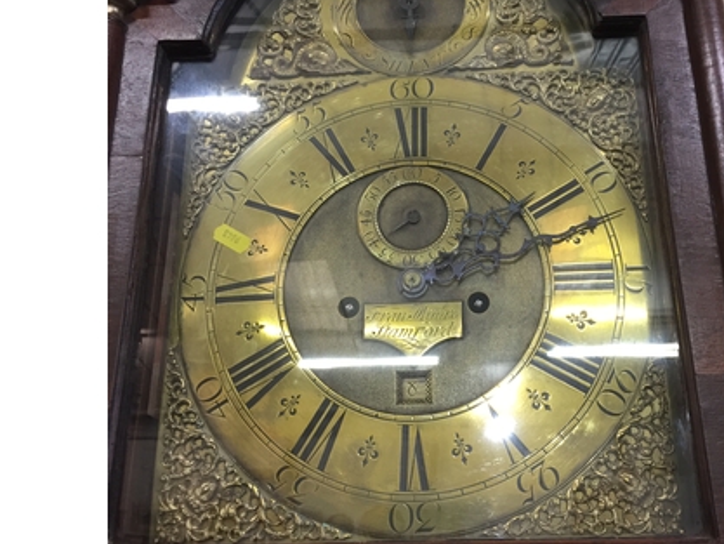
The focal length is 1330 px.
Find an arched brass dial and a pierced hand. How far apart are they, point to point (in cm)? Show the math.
Arched brass dial: at (426, 259), depth ≈ 81.2 cm
Pierced hand: at (487, 247), depth ≈ 81.1 cm
Gap across the image ≈ 3.8 cm
Depth gap = 81.2 − 81.1 = 0.1 cm
Total distance = √(gap across the image² + depth gap²) = √(3.8² + 0.1²) = 3.8 cm
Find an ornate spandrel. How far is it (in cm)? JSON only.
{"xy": [214, 487], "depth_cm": 76.2}
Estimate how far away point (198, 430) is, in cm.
77.7
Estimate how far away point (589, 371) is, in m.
0.78
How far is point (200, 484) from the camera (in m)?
0.76
